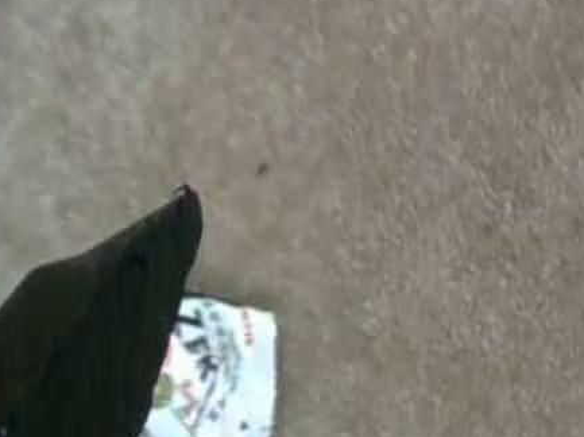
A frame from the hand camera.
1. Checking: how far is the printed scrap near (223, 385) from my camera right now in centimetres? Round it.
Roughly 28 cm.
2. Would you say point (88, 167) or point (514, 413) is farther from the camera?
point (88, 167)
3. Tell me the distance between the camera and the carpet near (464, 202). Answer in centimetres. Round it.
Maybe 26 cm.
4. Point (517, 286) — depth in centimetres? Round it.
It's about 25 cm away.
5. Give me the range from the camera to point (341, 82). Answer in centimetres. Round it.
Close to 29 cm.
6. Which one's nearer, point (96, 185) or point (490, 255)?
Point (490, 255) is closer.
